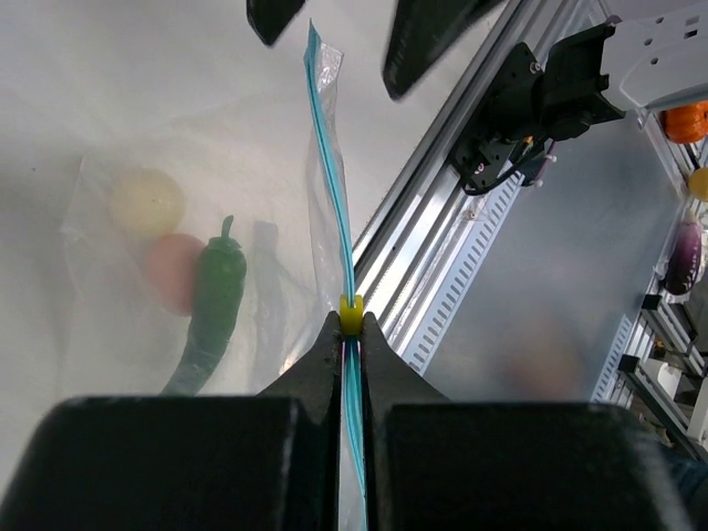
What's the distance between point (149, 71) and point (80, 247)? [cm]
14.1 centimetres or so.

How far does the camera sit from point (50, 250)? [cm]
29.7 centimetres.

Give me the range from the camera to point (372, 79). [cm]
42.8 centimetres or so.

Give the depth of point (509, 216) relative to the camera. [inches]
I'd estimate 21.3 inches.

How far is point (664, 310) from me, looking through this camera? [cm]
It's 73.4 centimetres away.

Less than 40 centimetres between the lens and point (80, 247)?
yes

